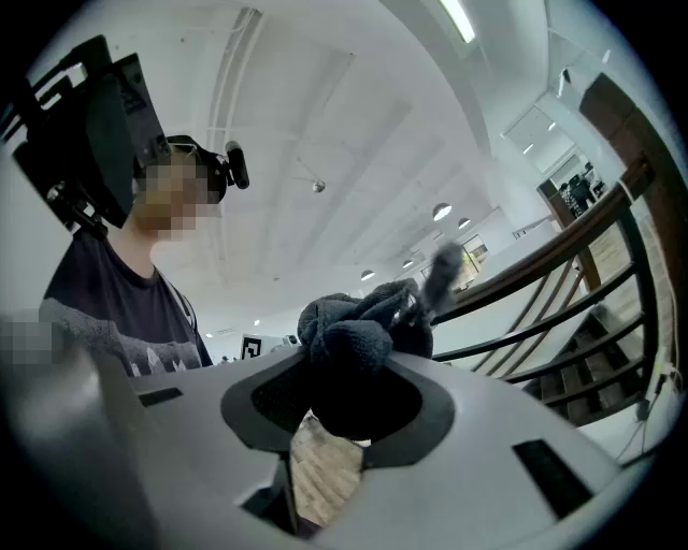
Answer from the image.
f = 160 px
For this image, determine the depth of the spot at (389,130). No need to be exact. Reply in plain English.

From where the picture was taken, the spot at (389,130) is about 215 cm away.

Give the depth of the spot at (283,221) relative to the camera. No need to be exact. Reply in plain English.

The camera is separated from the spot at (283,221) by 307 cm.

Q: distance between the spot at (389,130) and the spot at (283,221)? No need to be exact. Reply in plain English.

Going straight from the spot at (389,130) to the spot at (283,221) covers 258 cm.

